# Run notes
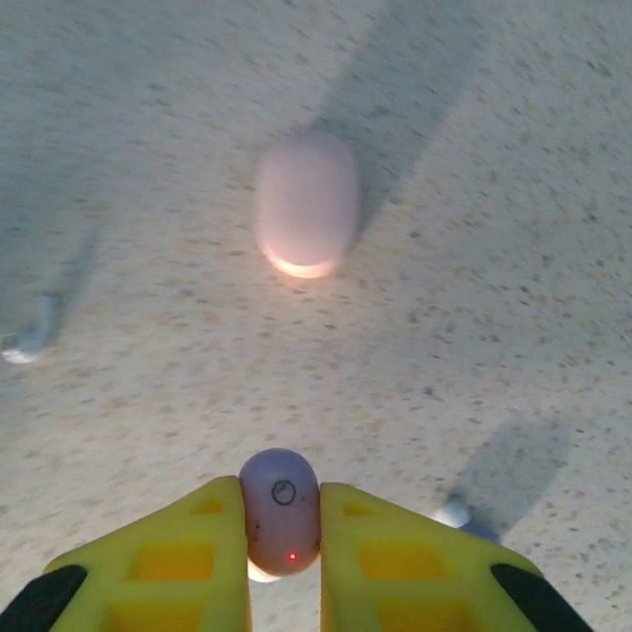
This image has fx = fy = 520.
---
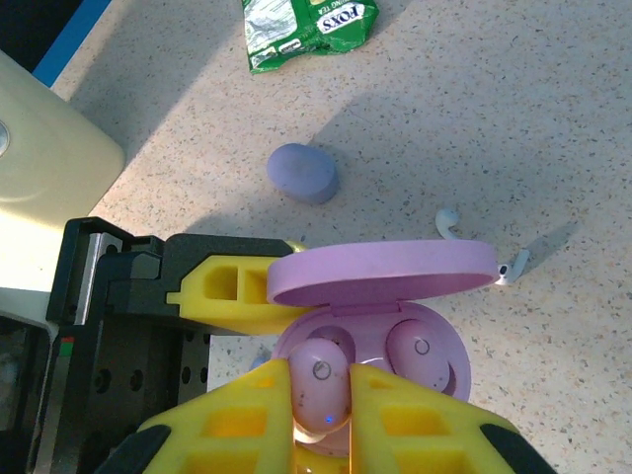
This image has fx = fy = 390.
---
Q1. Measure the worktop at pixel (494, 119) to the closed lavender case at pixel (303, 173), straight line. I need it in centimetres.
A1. 15.6

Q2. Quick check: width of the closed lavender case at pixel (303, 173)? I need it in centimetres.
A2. 6.0

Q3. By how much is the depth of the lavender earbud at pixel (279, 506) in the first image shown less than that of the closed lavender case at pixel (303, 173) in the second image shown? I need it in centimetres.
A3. 21.6

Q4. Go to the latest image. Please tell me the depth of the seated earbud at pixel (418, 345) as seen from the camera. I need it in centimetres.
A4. 10.4

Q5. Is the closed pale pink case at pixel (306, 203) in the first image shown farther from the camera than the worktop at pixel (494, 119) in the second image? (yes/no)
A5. no

